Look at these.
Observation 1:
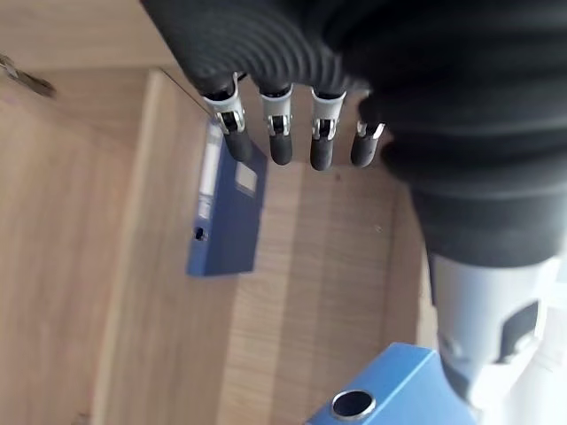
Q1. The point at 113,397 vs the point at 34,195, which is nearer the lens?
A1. point at 113,397

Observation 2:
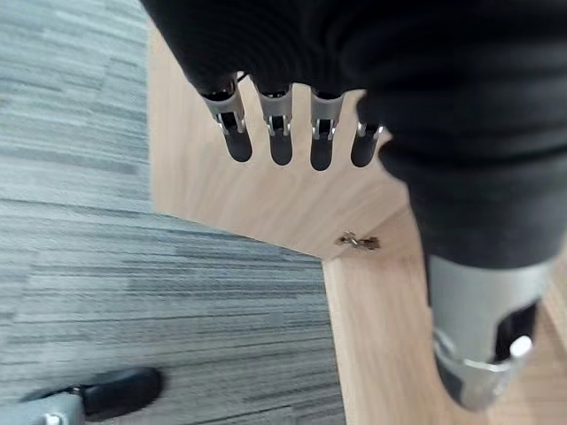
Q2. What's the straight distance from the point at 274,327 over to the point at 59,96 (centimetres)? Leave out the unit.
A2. 68.6

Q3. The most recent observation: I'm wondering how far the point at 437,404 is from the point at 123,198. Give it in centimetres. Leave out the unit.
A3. 71.7

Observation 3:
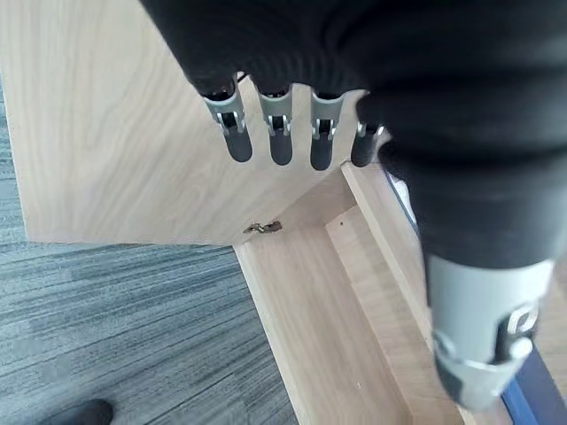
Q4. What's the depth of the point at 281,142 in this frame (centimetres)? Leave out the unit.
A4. 17.3

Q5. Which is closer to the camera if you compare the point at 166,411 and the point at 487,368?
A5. point at 487,368

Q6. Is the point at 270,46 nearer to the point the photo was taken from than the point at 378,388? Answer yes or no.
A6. Yes

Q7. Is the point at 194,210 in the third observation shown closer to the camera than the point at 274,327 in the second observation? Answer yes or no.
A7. Yes

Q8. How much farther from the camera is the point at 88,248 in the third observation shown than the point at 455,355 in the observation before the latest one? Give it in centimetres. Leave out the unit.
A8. 45.5

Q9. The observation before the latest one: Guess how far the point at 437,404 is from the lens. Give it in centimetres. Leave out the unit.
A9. 50.7

